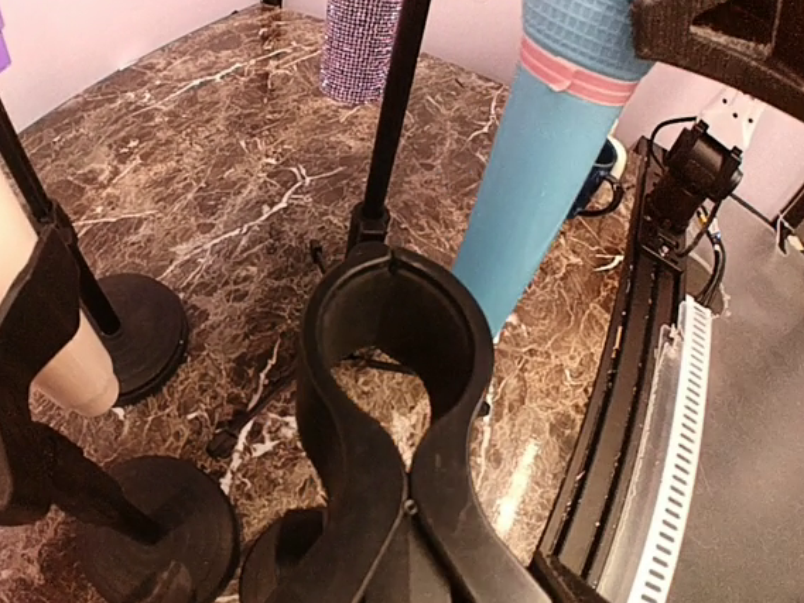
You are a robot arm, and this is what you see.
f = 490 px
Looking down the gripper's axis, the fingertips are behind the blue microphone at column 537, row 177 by 0.081 meters.
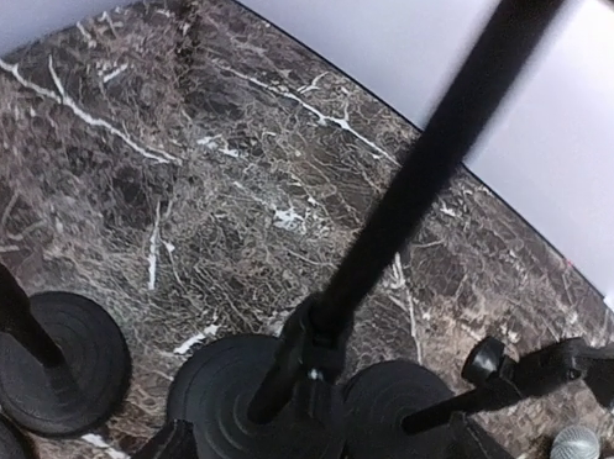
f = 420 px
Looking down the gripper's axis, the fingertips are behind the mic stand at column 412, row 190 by 0.019 meters.
